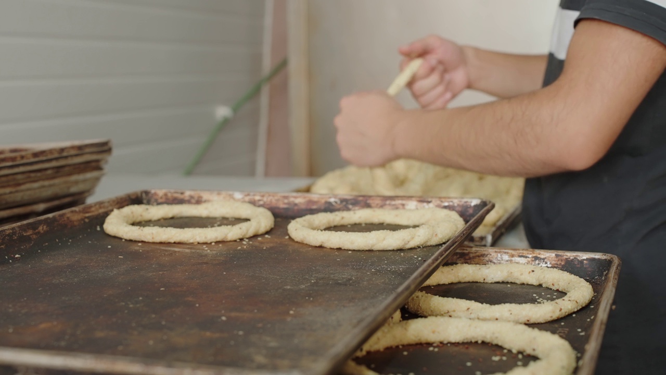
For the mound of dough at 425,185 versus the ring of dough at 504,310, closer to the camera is the ring of dough.
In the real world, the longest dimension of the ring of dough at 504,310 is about 20.4 cm.
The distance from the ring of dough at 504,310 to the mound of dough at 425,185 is 76.3 cm.
